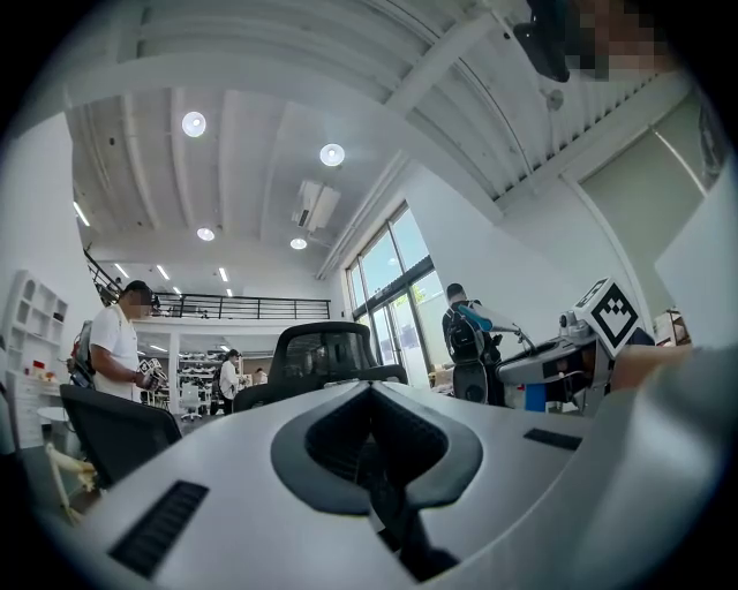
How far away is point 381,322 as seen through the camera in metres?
4.676

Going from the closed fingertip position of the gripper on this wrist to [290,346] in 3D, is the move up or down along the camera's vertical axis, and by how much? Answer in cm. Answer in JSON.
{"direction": "down", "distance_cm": 8.1}

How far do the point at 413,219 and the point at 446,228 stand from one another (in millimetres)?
1274

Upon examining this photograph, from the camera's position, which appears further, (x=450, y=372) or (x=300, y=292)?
(x=300, y=292)

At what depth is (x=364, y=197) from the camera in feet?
13.563

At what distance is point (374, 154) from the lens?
3.580 meters

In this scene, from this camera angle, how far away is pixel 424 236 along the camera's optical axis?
311.6 centimetres

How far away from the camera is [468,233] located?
2380 millimetres

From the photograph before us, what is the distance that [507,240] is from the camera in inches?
74.76

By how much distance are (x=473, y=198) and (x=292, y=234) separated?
5.633 metres

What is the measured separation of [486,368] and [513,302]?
119.0 cm

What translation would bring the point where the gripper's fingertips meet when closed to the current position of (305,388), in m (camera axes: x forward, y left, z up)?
(0.264, 0.157, -0.166)

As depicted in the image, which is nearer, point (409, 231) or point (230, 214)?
point (409, 231)

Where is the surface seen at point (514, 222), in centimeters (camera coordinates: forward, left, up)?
(179.2, -193.4, 97.8)

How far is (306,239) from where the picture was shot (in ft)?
18.628

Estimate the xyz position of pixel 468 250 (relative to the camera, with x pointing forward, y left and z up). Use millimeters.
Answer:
(2400, -1538, 710)

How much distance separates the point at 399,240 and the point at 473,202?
2.581 metres

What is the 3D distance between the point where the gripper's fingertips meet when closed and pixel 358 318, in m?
5.531

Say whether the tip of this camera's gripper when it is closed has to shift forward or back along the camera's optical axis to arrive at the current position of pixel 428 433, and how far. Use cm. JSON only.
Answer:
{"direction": "back", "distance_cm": 5.0}

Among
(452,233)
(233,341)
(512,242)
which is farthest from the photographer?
(233,341)

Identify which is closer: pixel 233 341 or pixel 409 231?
pixel 409 231

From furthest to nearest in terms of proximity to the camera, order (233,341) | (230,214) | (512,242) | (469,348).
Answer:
(233,341)
(230,214)
(512,242)
(469,348)

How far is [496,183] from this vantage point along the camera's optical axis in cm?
165.0

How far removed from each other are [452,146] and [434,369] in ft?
11.626

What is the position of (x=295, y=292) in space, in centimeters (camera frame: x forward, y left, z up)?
(605.4, 261.8, 17.6)

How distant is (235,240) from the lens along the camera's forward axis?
5094 mm

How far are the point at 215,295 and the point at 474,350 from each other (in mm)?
6382
